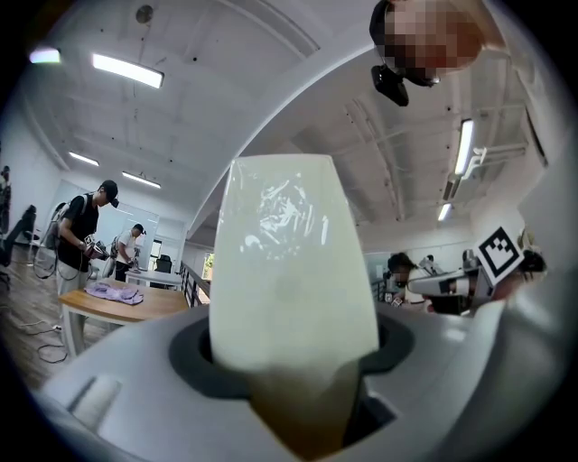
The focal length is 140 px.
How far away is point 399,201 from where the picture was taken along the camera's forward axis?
11.551 ft

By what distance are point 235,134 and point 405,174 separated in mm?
3907

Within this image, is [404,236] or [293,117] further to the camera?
[404,236]

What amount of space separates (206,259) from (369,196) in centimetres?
733.0

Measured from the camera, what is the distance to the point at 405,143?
1.827 metres

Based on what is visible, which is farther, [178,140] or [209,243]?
[209,243]

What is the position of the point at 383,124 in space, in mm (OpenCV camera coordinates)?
(1501, -1736, 1653)

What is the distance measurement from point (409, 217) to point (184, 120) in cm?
754.4

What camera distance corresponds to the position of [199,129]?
2049 millimetres

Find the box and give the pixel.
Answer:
[289,263]

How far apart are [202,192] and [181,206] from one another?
87.1cm

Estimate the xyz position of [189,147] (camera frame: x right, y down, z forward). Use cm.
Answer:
(-239.1, -193.2, 243.8)

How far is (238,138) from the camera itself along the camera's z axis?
235.4 cm

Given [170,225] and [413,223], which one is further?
[413,223]

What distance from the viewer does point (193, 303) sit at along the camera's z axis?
1390 millimetres

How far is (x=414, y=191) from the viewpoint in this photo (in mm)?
3095

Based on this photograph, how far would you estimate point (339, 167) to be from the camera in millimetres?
2981

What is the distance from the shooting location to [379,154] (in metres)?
2.047
